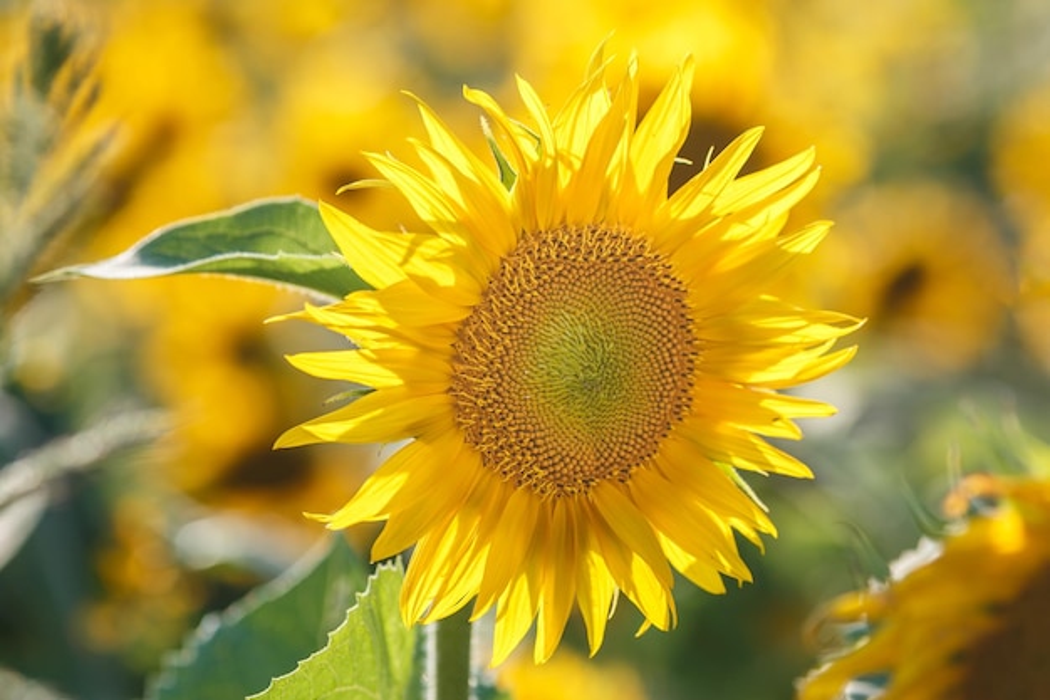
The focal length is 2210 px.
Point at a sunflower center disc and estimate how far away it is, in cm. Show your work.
Position in the image: (574, 361)
Opposite edges: (520, 485), (631, 237)
Span in pixels = √((631 - 520)² + (485 - 237)²) = 272 px
Physical span ≈ 8.6 cm
Distance from the camera = focal length · physical span / span in pixels = 2210 · 8.6 / 272 = 69.9 cm
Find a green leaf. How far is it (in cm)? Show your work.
Position in the image: (235, 250)
Opposite edges: (37, 277), (332, 247)
Span in pixels = √((332 - 37)² + (277 - 247)²) = 297 px
Physical span ≈ 9.0 cm
Distance from the camera = focal length · physical span / span in pixels = 2210 · 9.0 / 297 = 67.0 cm
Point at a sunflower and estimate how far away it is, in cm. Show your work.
Position in the image: (574, 360)
Opposite edges: (493, 662), (685, 62)
Span in pixels = √((685 - 493)² + (662 - 62)²) = 630 px
Physical span ≈ 19.5 cm
Distance from the camera = focal length · physical span / span in pixels = 2210 · 19.5 / 630 = 68.4 cm
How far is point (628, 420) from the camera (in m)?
0.705
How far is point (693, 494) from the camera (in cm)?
68.8
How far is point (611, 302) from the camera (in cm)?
71.0
